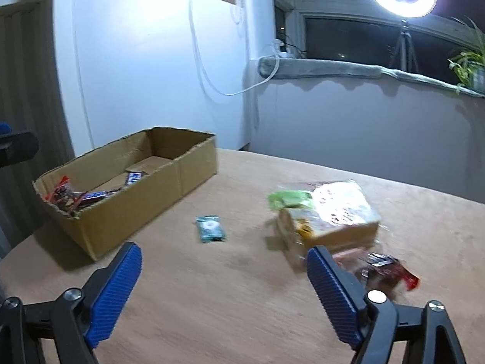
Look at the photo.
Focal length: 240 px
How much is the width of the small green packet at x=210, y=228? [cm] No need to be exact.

roughly 3 cm

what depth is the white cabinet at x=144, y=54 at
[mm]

411 mm from the camera.

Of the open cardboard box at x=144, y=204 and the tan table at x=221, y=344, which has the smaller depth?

The tan table is nearer.

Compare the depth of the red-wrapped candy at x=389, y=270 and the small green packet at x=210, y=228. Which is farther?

The small green packet, it's more distant.

